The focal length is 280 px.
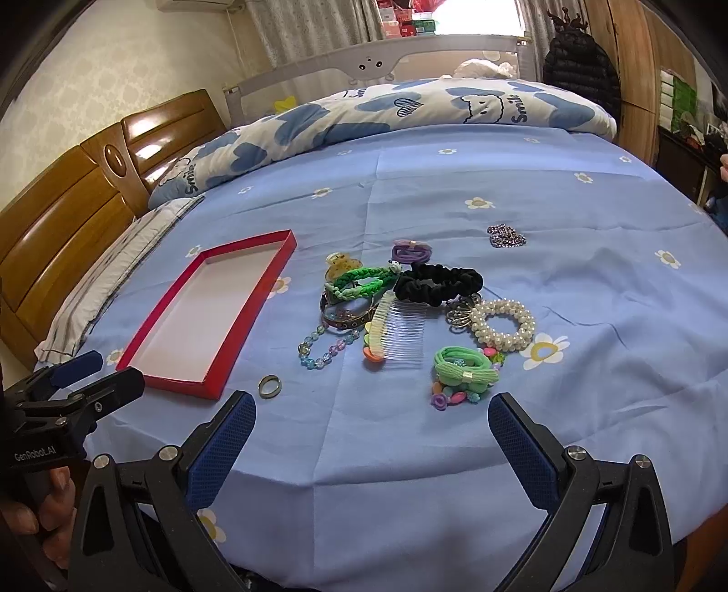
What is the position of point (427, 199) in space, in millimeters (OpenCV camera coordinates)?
(98, -193, 444)

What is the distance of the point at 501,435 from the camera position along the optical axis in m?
0.095

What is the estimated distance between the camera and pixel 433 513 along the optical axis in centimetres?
14.1

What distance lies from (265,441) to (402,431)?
0.364 feet

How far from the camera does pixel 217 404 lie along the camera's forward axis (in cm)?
23.7

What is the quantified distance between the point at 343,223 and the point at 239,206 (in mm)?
388

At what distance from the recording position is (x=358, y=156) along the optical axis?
2.317 ft

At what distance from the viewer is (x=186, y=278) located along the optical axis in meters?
0.427

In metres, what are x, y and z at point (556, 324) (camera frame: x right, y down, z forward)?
(0.175, 0.011, 0.221)

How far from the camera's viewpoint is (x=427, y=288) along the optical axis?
263 millimetres

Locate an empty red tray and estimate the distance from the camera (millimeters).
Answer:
(206,315), 352 millimeters

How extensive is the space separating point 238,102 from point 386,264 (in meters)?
1.878

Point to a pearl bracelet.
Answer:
(503,324)

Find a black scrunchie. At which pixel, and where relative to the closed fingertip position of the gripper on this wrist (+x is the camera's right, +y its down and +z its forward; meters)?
[439,279], offset (0.071, -0.071, 0.155)

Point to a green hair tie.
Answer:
[464, 371]

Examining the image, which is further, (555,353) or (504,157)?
(504,157)

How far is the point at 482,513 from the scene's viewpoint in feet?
0.432

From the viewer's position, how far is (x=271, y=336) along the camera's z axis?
0.295 metres

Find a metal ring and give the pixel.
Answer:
[270, 387]

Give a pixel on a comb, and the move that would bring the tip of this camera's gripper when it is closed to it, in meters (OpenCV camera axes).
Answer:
[401, 337], offset (0.028, -0.014, 0.128)

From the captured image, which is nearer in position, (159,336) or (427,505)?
(427,505)

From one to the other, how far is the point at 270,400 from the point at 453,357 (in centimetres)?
16.4

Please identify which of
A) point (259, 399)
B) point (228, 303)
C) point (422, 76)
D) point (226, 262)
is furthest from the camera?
point (422, 76)
